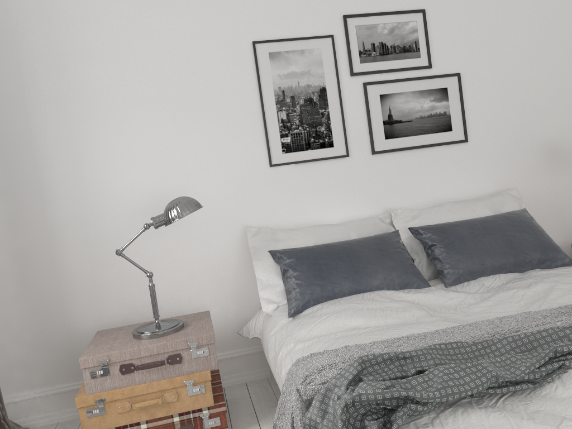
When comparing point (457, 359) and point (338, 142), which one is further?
point (338, 142)

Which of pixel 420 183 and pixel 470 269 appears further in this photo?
pixel 420 183

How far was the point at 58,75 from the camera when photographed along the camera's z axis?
2.97 m

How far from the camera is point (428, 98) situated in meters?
3.43

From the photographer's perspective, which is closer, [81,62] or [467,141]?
[81,62]

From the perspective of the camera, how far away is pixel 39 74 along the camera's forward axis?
2.95 metres

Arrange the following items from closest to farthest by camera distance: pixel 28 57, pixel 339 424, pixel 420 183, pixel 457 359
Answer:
pixel 339 424, pixel 457 359, pixel 28 57, pixel 420 183

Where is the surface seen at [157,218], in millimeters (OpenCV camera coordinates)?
(-679, 19, 2614)

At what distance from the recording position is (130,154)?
3062 mm

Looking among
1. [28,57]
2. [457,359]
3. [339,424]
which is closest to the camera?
[339,424]

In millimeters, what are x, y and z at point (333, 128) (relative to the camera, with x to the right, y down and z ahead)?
(319, -576, 3306)

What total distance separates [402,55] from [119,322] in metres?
2.56

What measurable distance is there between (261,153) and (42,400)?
203cm

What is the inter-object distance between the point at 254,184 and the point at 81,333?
4.64ft

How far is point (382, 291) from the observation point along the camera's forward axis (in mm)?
2662

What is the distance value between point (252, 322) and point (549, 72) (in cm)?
279

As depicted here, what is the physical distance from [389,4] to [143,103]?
1.78m

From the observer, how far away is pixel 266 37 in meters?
3.21

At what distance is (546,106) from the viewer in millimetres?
3627

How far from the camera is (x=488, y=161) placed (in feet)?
11.6

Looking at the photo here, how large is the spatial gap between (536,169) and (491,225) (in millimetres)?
968

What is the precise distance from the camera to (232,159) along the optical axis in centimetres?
319

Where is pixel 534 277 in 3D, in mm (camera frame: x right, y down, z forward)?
(1320, 336, 2627)
